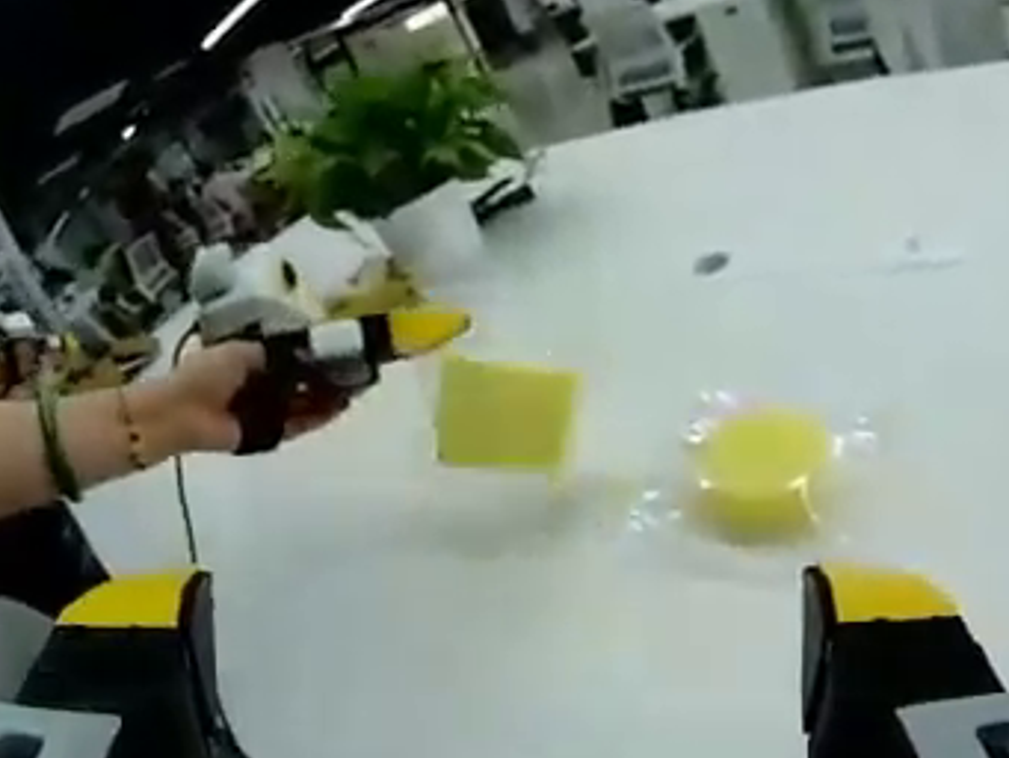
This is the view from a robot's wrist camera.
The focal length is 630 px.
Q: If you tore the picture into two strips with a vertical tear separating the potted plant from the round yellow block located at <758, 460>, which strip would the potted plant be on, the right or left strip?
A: left
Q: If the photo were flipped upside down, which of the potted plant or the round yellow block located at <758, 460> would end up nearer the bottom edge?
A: the potted plant
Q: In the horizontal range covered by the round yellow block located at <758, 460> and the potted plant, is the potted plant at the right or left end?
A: left
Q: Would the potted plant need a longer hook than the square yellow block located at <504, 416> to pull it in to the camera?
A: yes
